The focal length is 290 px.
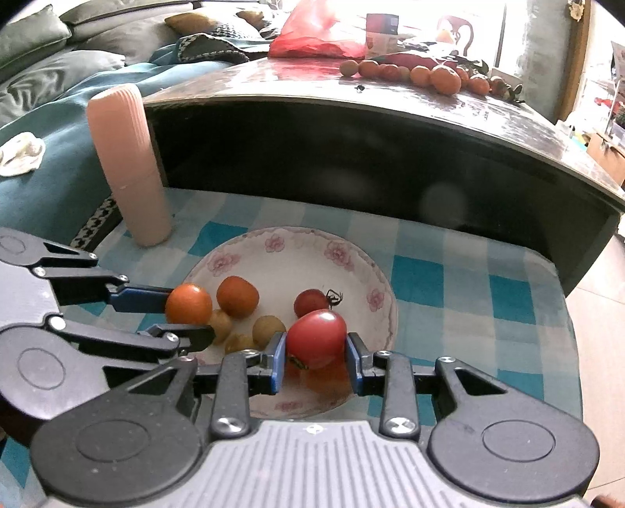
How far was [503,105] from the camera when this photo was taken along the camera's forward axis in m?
0.346

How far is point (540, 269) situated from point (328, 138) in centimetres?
27.9

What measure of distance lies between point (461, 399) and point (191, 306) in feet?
0.497

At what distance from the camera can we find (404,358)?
0.091 metres

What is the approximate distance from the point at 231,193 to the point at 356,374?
0.316 meters

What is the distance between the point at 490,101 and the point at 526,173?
222 mm

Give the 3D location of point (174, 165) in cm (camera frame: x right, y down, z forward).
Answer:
(-18.6, -14.3, 34.0)

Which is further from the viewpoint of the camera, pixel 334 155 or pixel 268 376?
pixel 334 155

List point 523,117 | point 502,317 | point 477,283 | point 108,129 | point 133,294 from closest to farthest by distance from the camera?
point 133,294
point 108,129
point 502,317
point 477,283
point 523,117

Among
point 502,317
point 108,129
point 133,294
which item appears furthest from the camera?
point 502,317

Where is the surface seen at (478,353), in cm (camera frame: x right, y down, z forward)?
(14.0, 6.9, 21.2)

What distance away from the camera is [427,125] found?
0.711ft

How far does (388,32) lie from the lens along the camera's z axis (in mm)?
401

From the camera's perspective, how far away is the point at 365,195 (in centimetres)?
30.2

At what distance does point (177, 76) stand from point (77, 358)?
49.8 cm

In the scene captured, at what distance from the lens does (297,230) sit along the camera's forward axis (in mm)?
268

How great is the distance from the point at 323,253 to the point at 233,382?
197mm

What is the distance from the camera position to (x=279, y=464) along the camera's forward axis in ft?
0.151

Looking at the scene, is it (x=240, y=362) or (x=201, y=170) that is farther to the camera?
(x=201, y=170)

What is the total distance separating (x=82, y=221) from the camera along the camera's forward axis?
0.260 m

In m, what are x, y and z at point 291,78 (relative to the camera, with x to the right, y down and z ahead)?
(-0.027, -0.240, 0.304)

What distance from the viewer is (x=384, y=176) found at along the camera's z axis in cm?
27.7

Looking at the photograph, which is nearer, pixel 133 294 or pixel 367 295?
pixel 133 294
